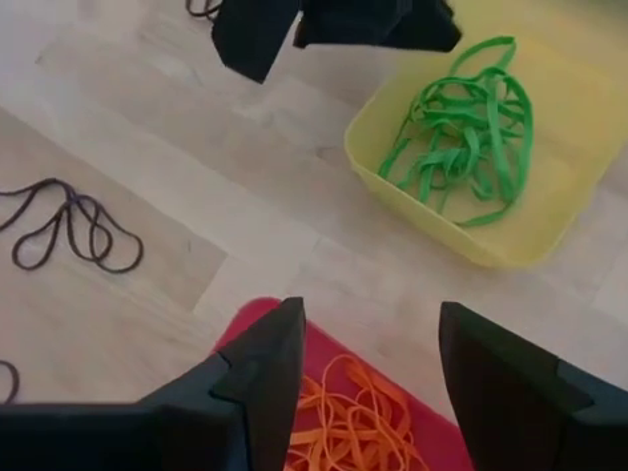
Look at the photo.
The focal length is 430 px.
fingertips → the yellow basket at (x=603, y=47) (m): 0.295
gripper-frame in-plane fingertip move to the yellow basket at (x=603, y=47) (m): 0.174 to the right, 0.078 up
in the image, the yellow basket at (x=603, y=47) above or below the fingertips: above
